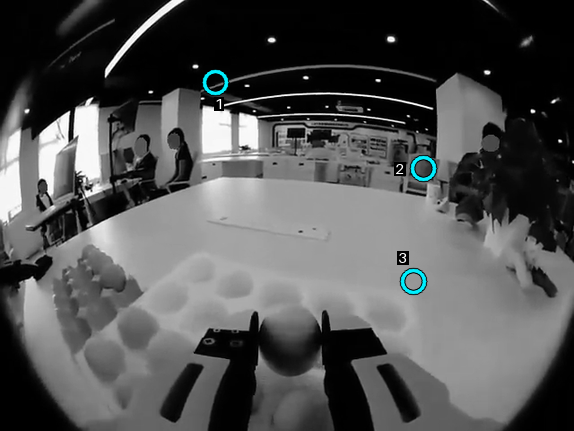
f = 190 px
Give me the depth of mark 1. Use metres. 3.6 m.
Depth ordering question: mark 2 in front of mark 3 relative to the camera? No.
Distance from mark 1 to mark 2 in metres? 5.0 m.
